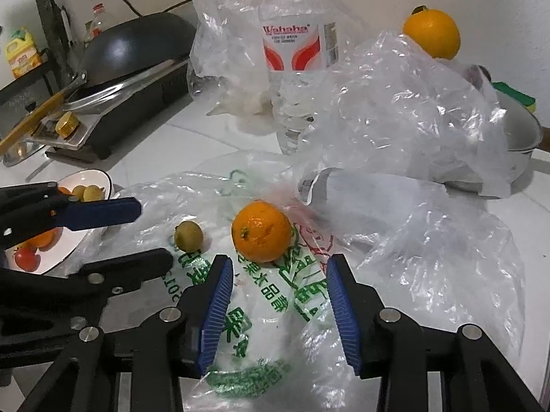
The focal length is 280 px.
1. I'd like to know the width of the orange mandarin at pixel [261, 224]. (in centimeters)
About 4.5 cm, judging by the image.
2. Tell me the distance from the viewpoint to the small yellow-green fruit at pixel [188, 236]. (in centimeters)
It's about 21.9 cm away.
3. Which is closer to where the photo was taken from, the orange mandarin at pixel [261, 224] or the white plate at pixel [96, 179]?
The orange mandarin.
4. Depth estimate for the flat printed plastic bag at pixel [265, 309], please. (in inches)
I'd estimate 7.2 in.
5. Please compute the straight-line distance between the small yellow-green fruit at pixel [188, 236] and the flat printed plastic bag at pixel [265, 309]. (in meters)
0.087 m
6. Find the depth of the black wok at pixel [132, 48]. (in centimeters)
Somewhere near 42.5 cm.
